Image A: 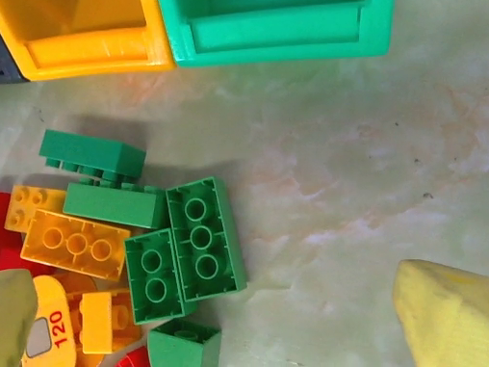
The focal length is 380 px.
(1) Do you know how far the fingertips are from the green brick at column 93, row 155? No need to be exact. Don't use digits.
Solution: sixteen centimetres
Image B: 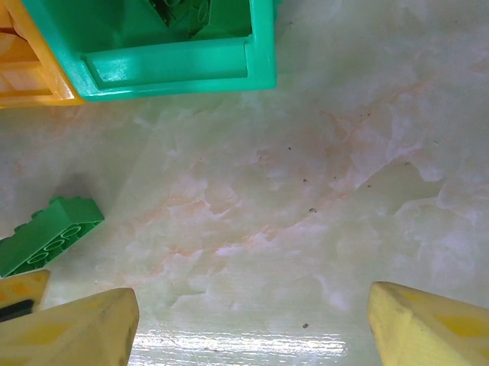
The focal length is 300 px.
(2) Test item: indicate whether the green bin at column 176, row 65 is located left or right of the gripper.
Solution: left
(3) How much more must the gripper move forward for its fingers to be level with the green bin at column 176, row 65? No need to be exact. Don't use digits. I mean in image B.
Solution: eleven centimetres
